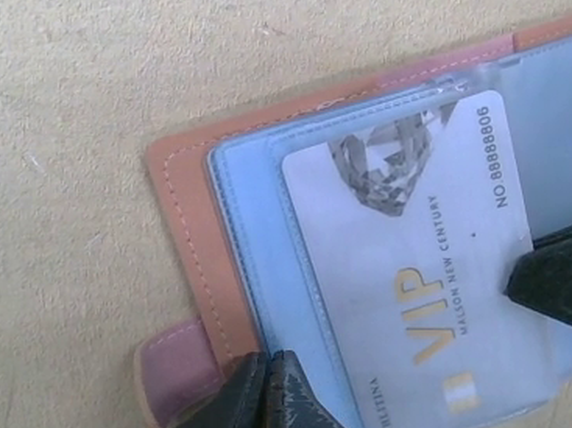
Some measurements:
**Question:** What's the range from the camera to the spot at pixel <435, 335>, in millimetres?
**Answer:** approx. 155 mm

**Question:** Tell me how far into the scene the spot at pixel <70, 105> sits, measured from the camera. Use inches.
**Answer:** approx. 5.3 in

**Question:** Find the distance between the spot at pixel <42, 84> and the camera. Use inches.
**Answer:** approx. 5.2 in

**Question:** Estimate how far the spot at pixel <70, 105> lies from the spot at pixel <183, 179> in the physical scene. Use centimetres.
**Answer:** approx. 2.9 cm

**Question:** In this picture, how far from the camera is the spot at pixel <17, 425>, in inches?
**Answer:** approx. 5.4 in

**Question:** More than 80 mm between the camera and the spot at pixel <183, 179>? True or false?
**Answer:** true

